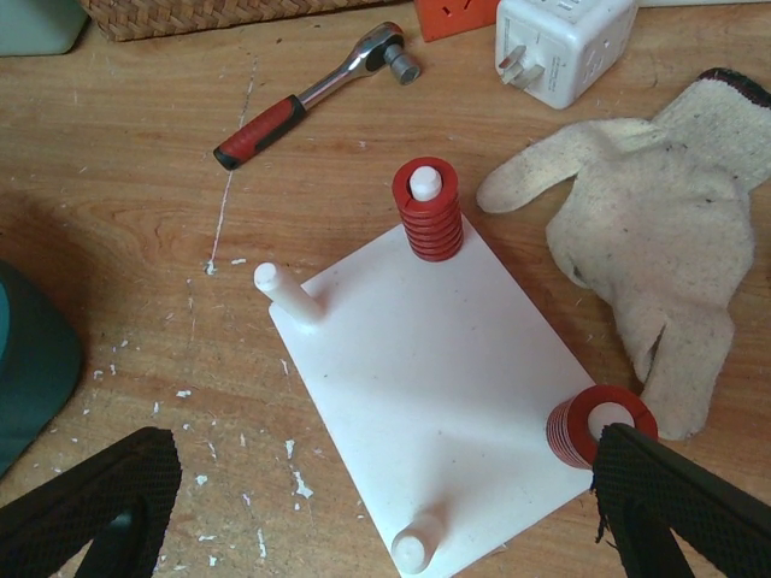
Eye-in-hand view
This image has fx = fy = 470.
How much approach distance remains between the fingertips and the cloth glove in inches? 5.7 inches.
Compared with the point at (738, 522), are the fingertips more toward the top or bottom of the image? Top.
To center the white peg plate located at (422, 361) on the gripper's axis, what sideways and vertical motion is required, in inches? 0.7 inches to the right, 2.6 inches down.
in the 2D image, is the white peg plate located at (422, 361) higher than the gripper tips Yes.
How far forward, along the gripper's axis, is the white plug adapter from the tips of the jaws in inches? 8.1 inches.
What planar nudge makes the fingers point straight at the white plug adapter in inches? 3.6 inches to the right, 3.0 inches up.
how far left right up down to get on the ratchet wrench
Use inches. 2.0 inches to the left, 1.8 inches up.
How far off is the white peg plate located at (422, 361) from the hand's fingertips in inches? 5.5 inches.
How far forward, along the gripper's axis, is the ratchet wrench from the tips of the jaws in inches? 10.4 inches.
